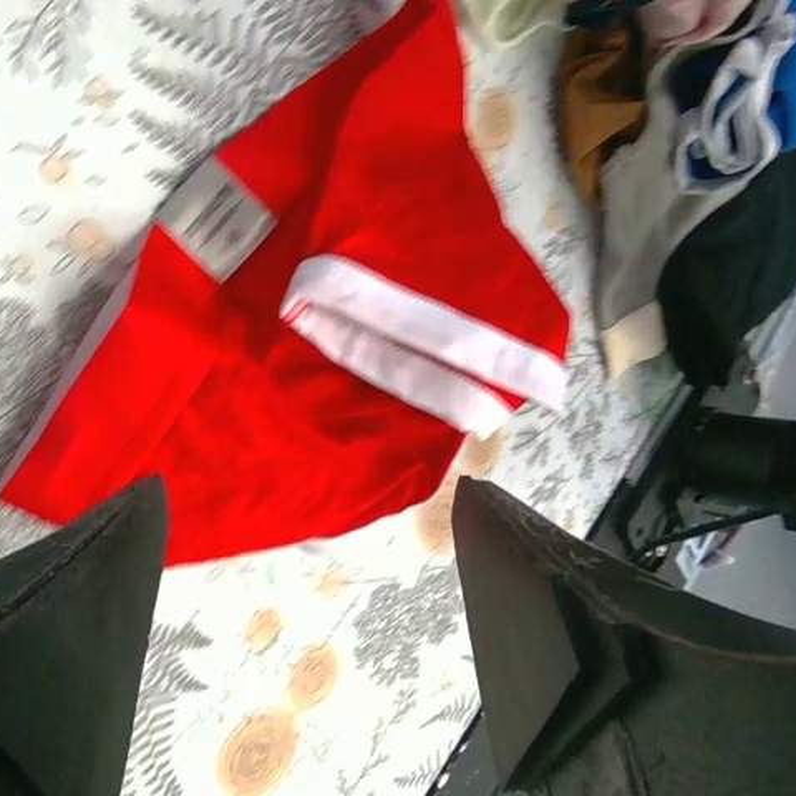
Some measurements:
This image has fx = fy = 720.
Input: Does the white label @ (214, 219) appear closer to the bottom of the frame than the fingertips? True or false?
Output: false
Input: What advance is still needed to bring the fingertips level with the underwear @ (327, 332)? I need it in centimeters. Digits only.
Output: 11.5
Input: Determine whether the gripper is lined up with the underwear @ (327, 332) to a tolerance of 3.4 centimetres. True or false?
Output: false
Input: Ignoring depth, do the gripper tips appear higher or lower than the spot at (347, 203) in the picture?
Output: lower
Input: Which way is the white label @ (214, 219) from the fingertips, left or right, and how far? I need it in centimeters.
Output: left: 4.0
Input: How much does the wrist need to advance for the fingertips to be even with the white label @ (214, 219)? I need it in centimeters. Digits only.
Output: 14.8
